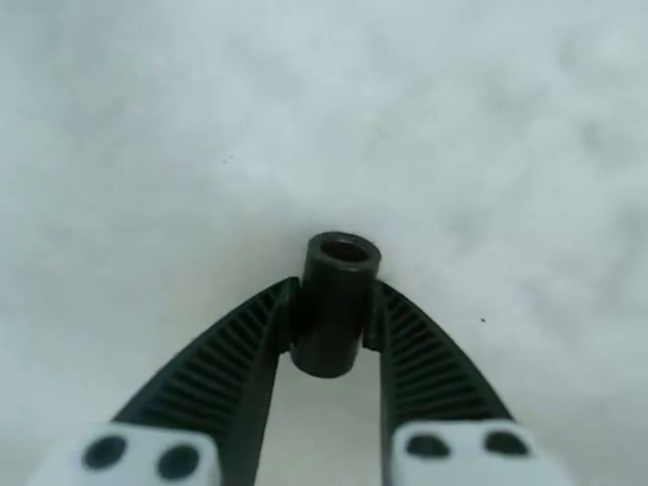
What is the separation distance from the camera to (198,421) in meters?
0.09

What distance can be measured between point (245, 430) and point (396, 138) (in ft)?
0.26

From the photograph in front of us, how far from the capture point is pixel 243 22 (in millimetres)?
116

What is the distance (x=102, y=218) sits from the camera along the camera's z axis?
14.8 centimetres

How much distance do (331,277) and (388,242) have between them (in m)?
0.02

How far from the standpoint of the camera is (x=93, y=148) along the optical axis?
13.8 centimetres

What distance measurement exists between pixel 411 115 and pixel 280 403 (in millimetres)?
110

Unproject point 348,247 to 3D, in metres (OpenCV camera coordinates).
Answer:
(0.004, 0.001, 0.131)

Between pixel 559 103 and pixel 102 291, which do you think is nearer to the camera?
pixel 559 103

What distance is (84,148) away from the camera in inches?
5.47

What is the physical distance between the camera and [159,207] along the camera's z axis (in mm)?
142

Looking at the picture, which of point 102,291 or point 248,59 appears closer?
point 248,59

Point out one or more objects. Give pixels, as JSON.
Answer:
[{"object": "black sleeve", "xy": [342, 258]}]

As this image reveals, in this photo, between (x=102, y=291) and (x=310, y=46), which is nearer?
(x=310, y=46)

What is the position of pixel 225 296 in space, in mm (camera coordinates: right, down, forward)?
(-36, 17, 151)

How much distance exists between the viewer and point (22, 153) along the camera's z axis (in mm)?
144

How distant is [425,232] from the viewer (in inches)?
5.05

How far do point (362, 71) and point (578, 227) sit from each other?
68 mm
